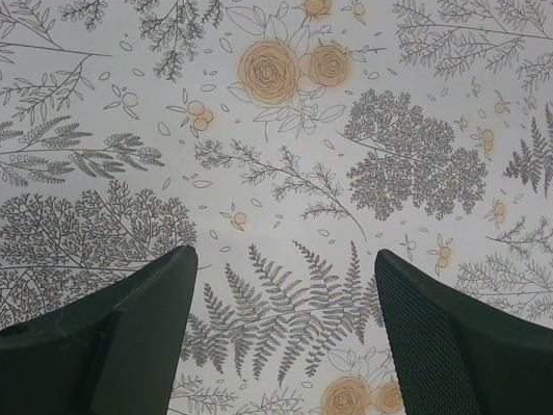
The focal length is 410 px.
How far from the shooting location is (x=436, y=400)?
8.7cm

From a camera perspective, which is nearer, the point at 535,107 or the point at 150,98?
the point at 150,98

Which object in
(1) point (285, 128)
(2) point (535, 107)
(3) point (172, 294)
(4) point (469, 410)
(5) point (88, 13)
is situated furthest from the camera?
(2) point (535, 107)

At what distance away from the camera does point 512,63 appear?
310mm

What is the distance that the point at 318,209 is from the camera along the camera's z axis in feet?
0.898

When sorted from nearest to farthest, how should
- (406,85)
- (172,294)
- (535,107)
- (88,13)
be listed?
(172,294) < (88,13) < (406,85) < (535,107)

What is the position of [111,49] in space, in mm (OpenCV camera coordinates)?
(-91, -87, 226)

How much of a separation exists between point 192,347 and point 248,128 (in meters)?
0.142

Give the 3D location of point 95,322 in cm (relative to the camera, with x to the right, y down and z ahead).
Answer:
(-3.6, 2.3, 8.0)

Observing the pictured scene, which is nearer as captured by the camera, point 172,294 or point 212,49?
point 172,294

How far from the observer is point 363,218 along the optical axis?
0.285m

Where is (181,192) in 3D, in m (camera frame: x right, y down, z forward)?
(-0.057, -0.009, 0.246)

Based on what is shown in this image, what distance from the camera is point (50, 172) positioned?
224 millimetres

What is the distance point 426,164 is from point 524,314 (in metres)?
0.167

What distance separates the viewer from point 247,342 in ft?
0.882

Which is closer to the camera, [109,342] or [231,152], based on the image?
[109,342]

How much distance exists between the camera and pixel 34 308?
0.750 feet

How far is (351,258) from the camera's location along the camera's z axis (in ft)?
0.936

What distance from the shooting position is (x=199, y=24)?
0.239 m

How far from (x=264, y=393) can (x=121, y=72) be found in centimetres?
22.2

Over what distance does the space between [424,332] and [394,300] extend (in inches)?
1.06

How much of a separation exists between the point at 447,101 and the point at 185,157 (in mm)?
193

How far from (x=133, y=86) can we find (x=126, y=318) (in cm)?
17.6
